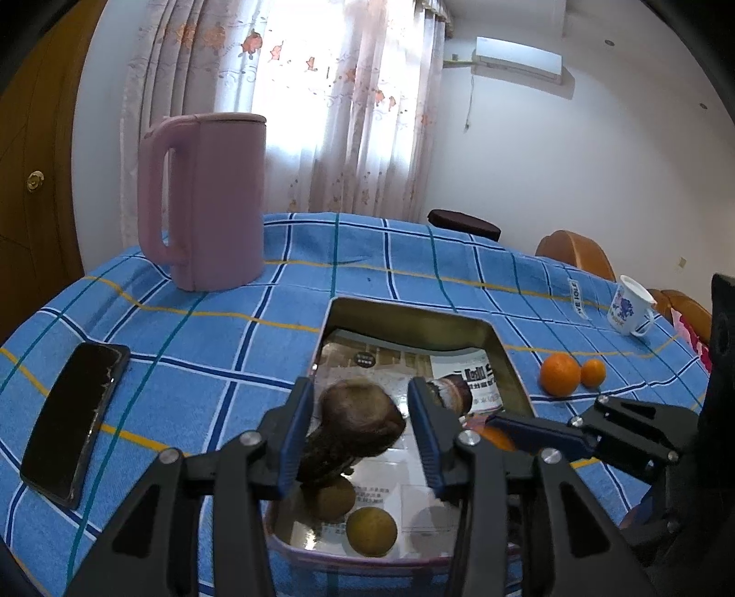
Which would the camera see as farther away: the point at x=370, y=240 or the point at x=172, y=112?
I think the point at x=172, y=112.

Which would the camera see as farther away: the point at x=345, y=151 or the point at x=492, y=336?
I think the point at x=345, y=151.

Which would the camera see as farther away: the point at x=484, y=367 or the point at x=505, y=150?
I think the point at x=505, y=150.

